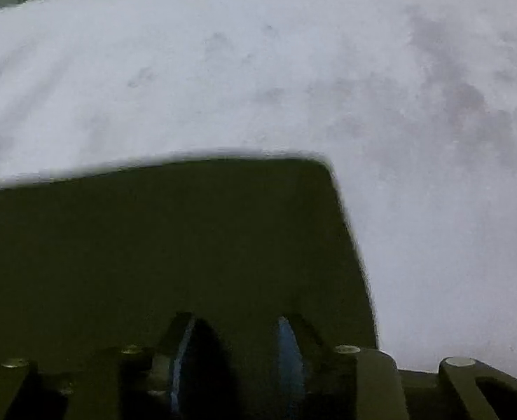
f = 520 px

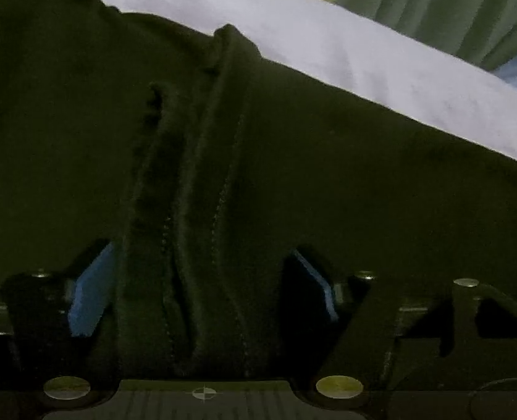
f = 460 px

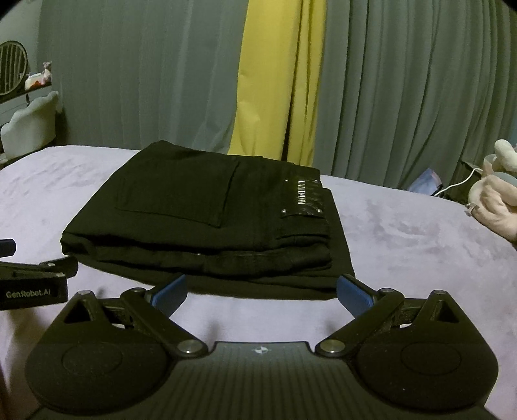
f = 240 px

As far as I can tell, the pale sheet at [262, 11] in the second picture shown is 365mm from the camera.
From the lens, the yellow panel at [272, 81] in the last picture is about 903mm away.
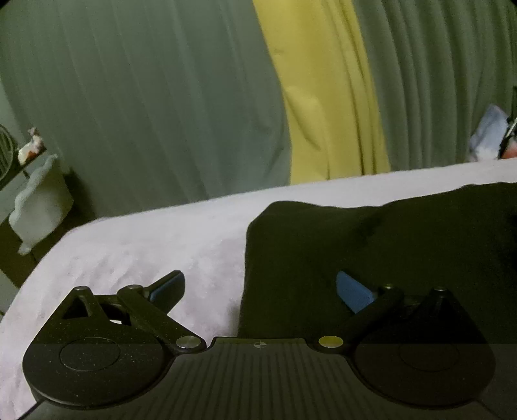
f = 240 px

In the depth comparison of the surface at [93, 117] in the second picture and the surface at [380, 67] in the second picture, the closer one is the surface at [93, 117] in the second picture.
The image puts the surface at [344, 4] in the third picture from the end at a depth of 1072mm.
